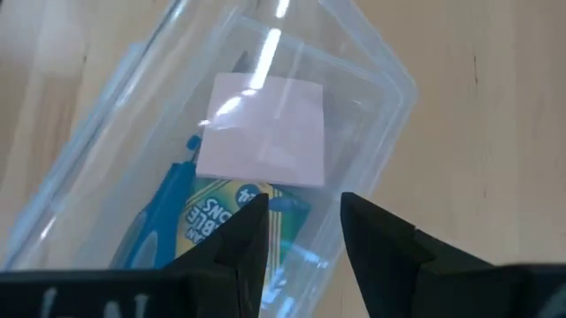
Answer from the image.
Quick one: depth of the point at (401, 61)?
20.9 cm.
Is it the point at (156, 252) or the point at (381, 129) that's farther from the camera?
The point at (381, 129).
I want to know how far the point at (401, 61) is from the point at (156, 252).
20.5 cm.
Can you tell how far the point at (141, 138) is from the camera?
21.8 cm.
